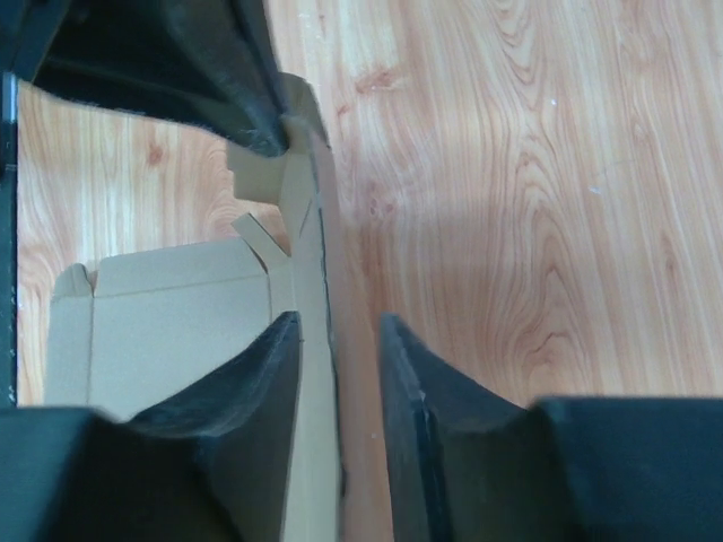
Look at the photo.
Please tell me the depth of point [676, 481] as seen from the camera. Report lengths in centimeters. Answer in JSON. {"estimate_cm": 3.2}
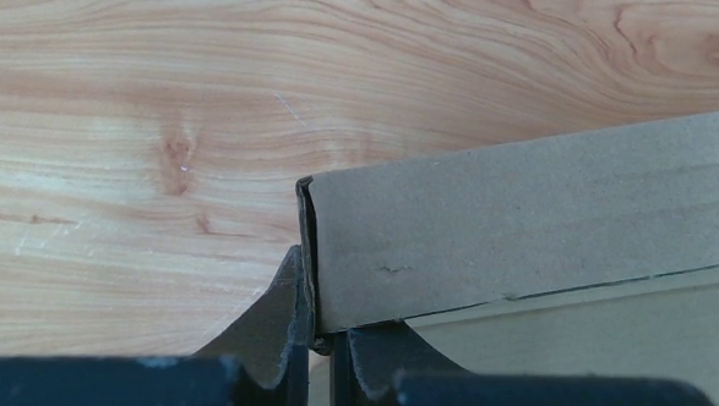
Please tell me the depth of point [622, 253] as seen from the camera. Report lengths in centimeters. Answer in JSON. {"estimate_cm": 10.4}
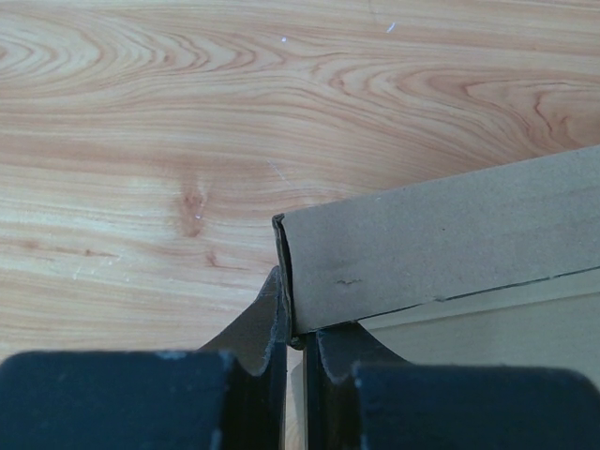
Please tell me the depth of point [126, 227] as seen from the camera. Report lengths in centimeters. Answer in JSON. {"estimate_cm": 24.0}
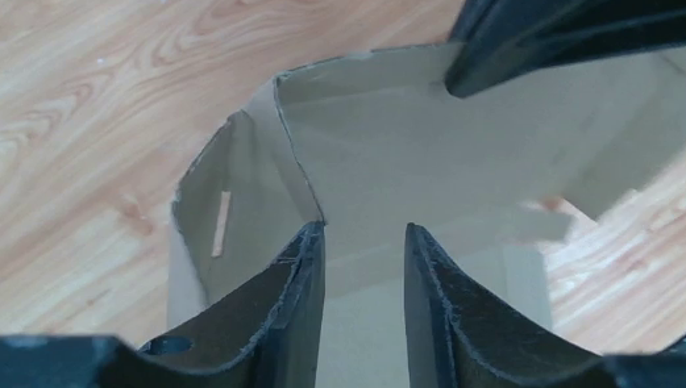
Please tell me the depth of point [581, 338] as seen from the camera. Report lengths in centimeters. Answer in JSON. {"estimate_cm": 39.6}
